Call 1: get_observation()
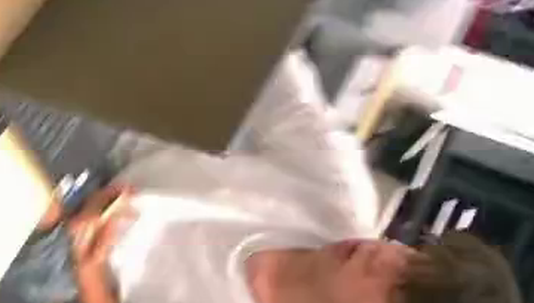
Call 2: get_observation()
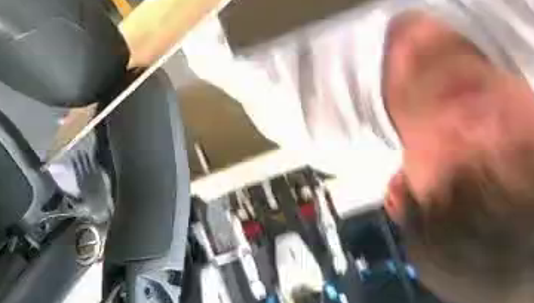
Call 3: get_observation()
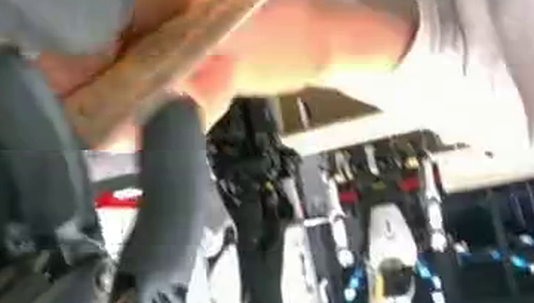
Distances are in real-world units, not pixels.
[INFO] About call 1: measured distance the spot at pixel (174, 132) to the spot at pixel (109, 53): 0.106 m
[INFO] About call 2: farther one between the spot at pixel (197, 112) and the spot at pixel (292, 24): the spot at pixel (197, 112)
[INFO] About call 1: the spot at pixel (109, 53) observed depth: 0.476 m
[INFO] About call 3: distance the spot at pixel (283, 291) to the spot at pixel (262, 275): 0.077 m
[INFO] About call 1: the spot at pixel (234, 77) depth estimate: 0.426 m
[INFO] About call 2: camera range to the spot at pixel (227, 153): 2.566 m
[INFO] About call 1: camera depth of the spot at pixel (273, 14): 0.452 m
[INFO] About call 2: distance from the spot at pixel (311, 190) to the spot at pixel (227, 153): 1.746 m
